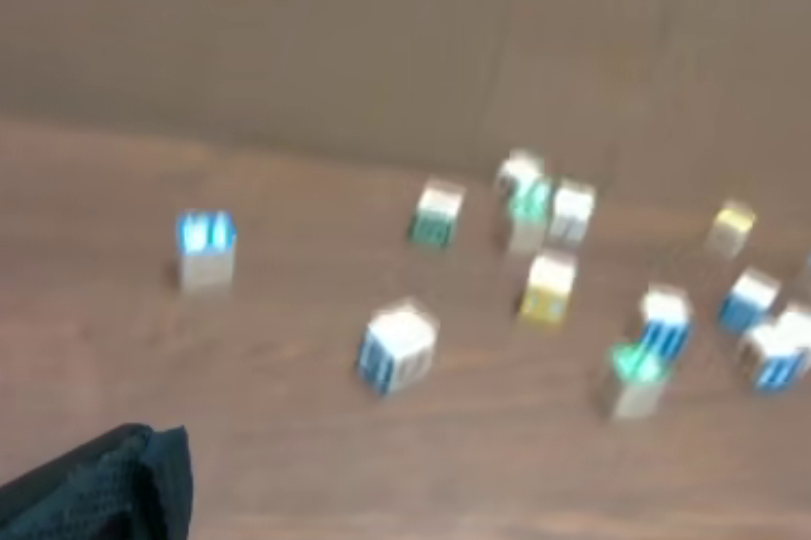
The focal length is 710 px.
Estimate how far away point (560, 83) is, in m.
0.65
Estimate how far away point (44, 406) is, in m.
0.34
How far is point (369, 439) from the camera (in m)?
0.37
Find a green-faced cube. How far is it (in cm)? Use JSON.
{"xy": [439, 204], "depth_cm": 54.4}
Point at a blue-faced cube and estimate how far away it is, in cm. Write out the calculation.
Pixel: (402, 335)
Edges: (364, 335), (429, 359)
Span in pixels = sqrt((429 - 364)**2 + (359 - 335)**2) = 69 px
Real span ~ 3.9 cm
Depth = focal length * real span / span in pixels = 710 * 3.9 / 69 = 40.1 cm
